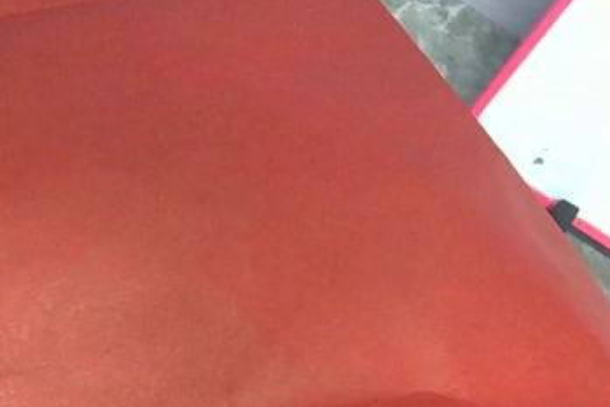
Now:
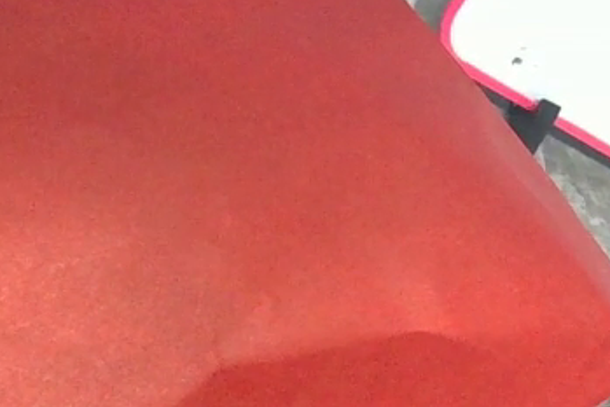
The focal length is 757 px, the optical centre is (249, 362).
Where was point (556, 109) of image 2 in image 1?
[575, 209]
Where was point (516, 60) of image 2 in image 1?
[538, 160]
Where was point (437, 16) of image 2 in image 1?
[463, 109]
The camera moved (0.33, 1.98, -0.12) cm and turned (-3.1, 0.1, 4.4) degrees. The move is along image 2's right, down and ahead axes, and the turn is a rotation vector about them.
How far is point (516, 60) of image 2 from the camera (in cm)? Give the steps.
Same point in image 1: (538, 160)
Lens distortion: small
Corrected for the turn = (538, 160) rotated by (3.1, -0.1, -4.4) degrees = (523, 94)
Disparity in y = 94 - 60 = 34 px
Pixels from centre = 94 - 362 = -268 px
Depth = (focal length × move down - pixels from centre × move ahead) / disparity = (757 × 1.98 - (-268) × (-0.12)) / 34 = (1498.86 - 32.16) / 34 = 1466.7 / 34 = 43.1 cm
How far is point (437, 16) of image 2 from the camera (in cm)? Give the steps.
Same point in image 1: (463, 109)
Lens distortion: small
Corrected for the turn = (463, 109) rotated by (3.1, -0.1, -4.4) degrees = (444, 47)
Disparity in y = 47 - 16 = 31 px
Pixels from centre = 47 - 362 = -315 px
Depth = (focal length × move down - pixels from centre × move ahead) / disparity = (757 × 1.98 - (-315) × (-0.12)) / 31 = (1498.86 - 37.8) / 31 = 1461.06 / 31 = 47.1 cm
